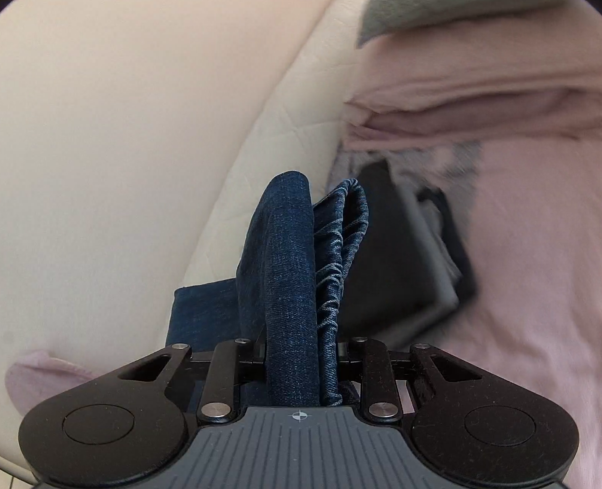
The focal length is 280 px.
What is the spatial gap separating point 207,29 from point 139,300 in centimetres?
90.1

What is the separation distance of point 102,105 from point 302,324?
87.4 cm

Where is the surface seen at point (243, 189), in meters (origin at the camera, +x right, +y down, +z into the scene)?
(-0.137, -0.132, 0.672)

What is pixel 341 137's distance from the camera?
712 mm

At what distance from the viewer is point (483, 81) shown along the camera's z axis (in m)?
0.30

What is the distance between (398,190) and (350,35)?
0.71m

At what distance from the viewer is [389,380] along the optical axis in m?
0.07

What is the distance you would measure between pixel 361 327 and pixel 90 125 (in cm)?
84.4

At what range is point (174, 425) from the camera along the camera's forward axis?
1.86 inches

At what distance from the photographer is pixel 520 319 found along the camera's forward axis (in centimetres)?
24.9

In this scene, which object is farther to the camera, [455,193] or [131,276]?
[131,276]

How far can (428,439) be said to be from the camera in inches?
1.71

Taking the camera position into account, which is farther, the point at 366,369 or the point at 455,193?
the point at 455,193

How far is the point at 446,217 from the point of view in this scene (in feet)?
1.25

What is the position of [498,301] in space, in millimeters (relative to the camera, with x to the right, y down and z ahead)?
(241, 66, 283)

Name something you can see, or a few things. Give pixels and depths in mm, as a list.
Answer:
- pink bedspread (529, 262): 262 mm

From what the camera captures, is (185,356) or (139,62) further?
(139,62)

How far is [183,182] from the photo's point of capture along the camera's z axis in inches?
29.43
